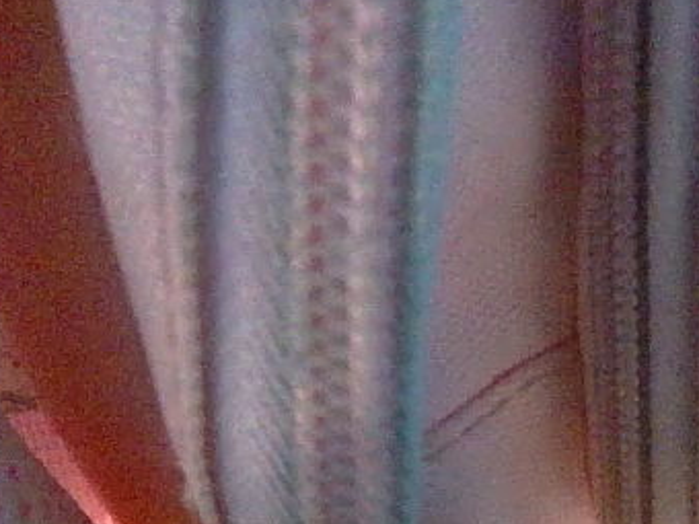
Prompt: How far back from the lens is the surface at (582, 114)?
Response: Depth: 8.6 cm.

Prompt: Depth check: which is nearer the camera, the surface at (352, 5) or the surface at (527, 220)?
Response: The surface at (352, 5) is the nearer one.

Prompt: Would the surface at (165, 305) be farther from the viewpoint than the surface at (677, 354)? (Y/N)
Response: N

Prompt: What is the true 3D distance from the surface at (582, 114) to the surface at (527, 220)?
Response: I get 1.3 cm.

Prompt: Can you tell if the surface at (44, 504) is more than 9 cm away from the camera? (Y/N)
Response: N

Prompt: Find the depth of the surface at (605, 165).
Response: 8.6 cm or so.

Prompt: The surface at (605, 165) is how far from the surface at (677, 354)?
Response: Roughly 2.5 cm in a straight line.

